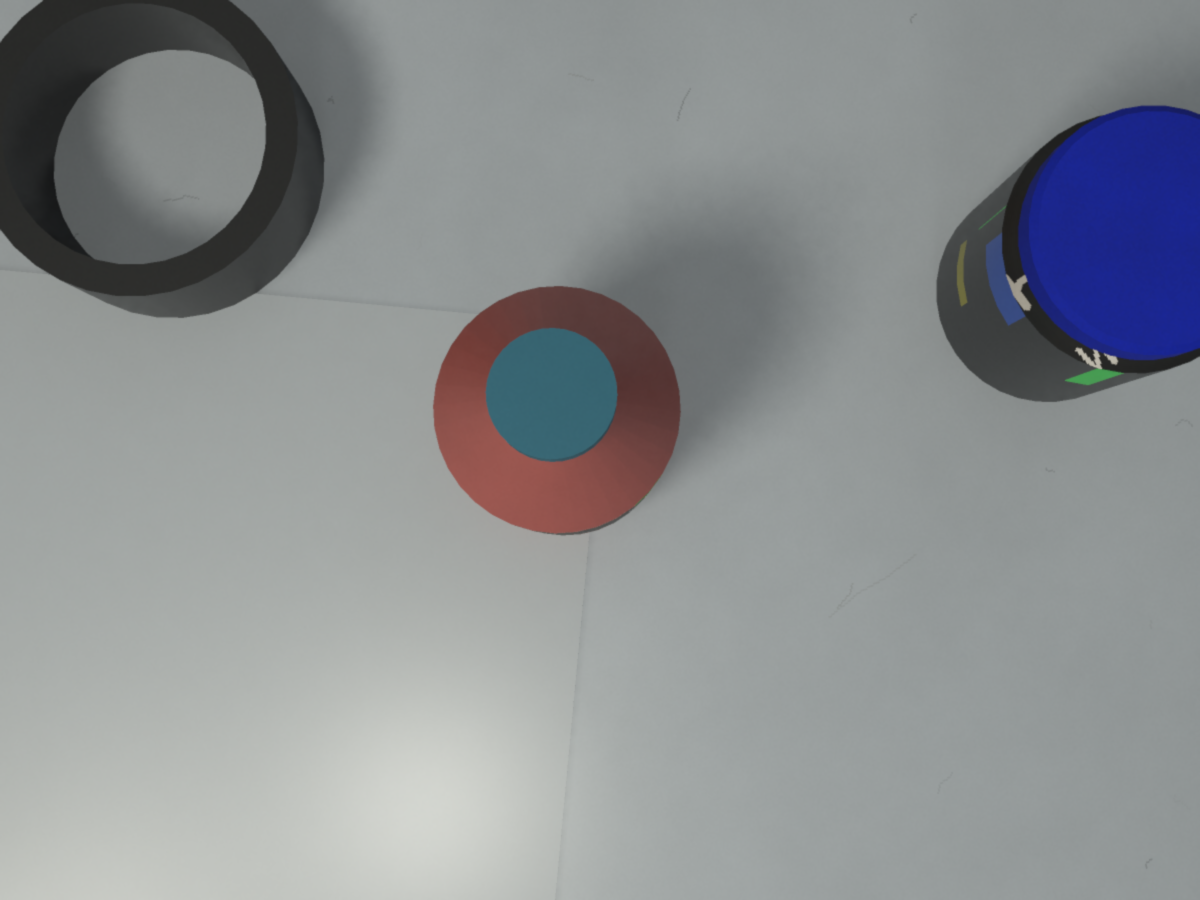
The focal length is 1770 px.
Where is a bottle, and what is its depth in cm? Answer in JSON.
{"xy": [557, 410], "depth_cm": 40.2}
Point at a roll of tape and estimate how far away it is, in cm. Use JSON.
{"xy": [64, 71], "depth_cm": 53.5}
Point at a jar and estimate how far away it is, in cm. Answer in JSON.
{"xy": [1082, 261], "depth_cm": 43.7}
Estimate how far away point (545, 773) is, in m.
0.55
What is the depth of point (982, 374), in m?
0.54
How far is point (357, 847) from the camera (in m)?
0.54
